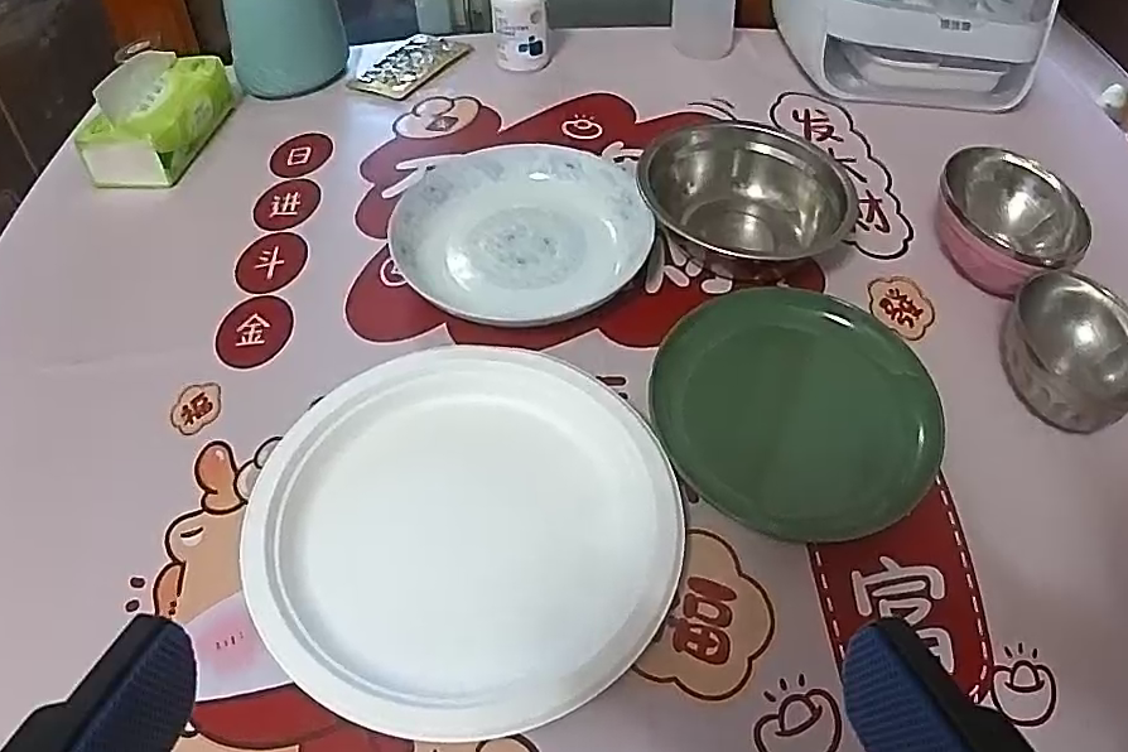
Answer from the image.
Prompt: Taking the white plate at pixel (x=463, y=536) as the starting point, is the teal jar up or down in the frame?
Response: up

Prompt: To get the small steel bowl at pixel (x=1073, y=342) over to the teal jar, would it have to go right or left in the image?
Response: left

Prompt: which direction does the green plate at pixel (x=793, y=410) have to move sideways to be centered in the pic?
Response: left

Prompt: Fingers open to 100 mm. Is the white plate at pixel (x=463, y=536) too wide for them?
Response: yes

